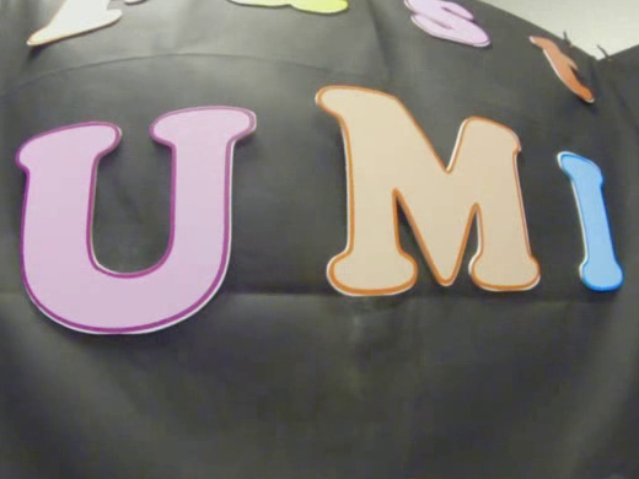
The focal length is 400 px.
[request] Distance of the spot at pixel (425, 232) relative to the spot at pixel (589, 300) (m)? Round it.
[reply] 0.32 m
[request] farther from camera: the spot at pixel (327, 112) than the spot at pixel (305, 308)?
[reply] Yes
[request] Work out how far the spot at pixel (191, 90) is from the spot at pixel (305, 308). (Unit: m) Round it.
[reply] 0.35 m
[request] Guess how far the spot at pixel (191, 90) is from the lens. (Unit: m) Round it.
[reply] 0.47 m
